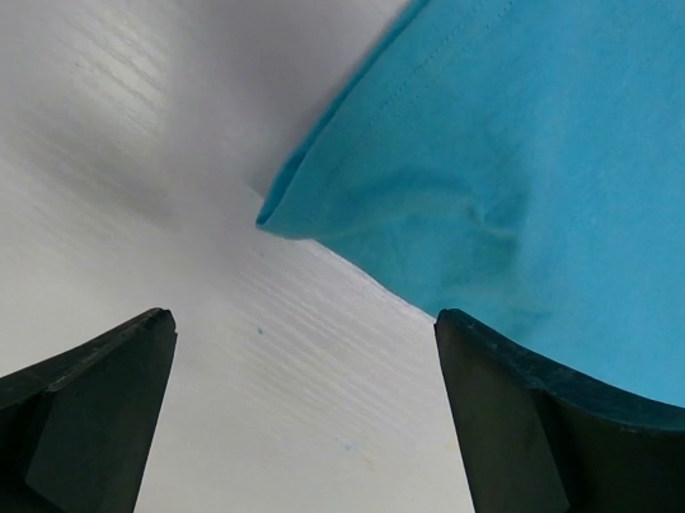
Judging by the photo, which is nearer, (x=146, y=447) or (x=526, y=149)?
(x=146, y=447)

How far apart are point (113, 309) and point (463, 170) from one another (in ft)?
0.453

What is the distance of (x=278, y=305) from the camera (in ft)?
0.629

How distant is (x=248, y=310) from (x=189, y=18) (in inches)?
4.05

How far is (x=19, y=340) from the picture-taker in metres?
0.190

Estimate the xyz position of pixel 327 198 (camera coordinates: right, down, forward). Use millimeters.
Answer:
(-5, -19, 168)

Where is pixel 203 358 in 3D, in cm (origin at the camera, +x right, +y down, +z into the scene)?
(-5.7, 4.2, 20.2)

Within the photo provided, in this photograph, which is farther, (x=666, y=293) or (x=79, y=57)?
(x=666, y=293)

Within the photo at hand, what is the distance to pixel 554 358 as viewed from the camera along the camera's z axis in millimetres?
213

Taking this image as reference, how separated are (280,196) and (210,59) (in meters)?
0.047

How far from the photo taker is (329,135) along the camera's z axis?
0.517 feet

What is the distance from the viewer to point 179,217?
6.68 inches

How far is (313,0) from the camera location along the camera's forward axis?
0.140 metres

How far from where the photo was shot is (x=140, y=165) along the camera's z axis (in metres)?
0.159

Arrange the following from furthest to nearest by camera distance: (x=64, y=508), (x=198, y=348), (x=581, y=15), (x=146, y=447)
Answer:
1. (x=198, y=348)
2. (x=581, y=15)
3. (x=146, y=447)
4. (x=64, y=508)

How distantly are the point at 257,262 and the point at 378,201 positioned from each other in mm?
49

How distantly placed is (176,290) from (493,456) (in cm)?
12.7

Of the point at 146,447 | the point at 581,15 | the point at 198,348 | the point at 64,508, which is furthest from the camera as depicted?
the point at 198,348

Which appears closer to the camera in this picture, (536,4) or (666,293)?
(536,4)

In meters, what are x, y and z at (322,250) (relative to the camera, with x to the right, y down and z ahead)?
(-0.008, -0.002, 0.181)

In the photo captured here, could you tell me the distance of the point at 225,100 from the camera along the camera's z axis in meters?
0.151

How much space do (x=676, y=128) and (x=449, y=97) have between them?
78 millimetres

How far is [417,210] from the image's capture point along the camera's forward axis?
0.573 ft
